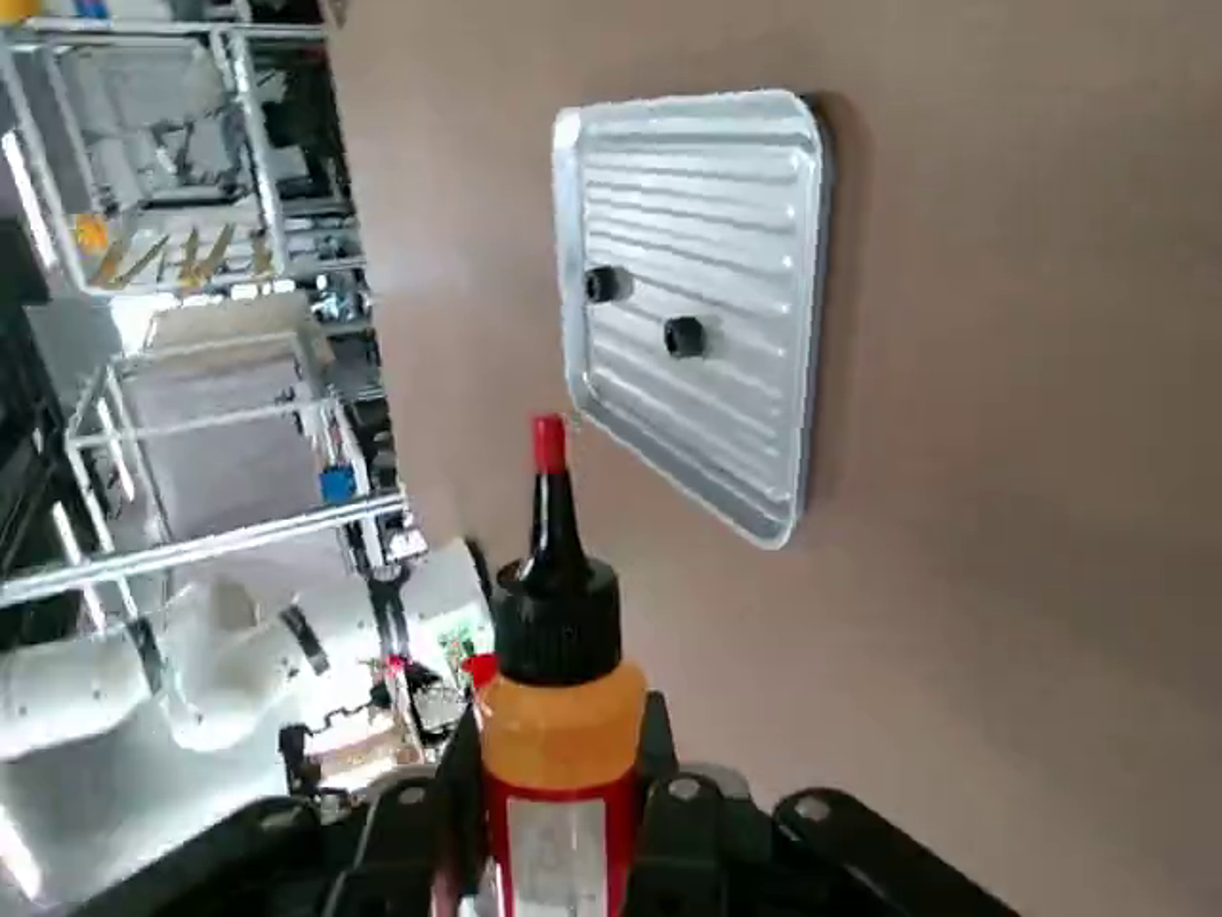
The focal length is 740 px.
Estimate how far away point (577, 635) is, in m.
0.116
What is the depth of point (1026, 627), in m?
0.245
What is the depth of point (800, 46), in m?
0.281
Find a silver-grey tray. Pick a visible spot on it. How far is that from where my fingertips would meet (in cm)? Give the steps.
Where the fingertips would meet: pixel (573, 721), depth ~ 15.6 cm
Silver-grey tray: pixel (694, 195), depth ~ 35.9 cm
Forward = object depth - fingertip depth = 35.9 - 15.6 = 20.3 cm
Right of the fingertips ~ 4.8 cm
Down from the fingertips ~ -18.4 cm
Total distance = sqrt(forward**2 + right**2 + down**2) = sqrt(20.3**2 + 4.8**2 + (-18.4)**2) = 27.8 cm
